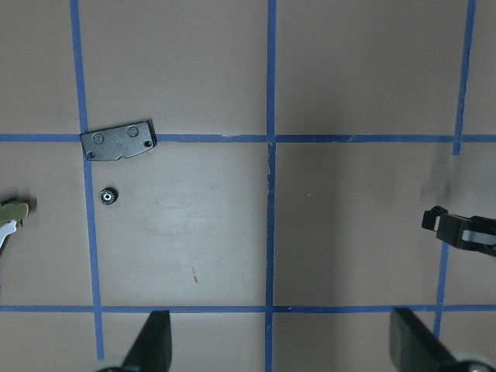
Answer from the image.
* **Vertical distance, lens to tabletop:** 18.4 in.
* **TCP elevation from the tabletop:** 12.6 in.
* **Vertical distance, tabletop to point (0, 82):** 0.0 in.
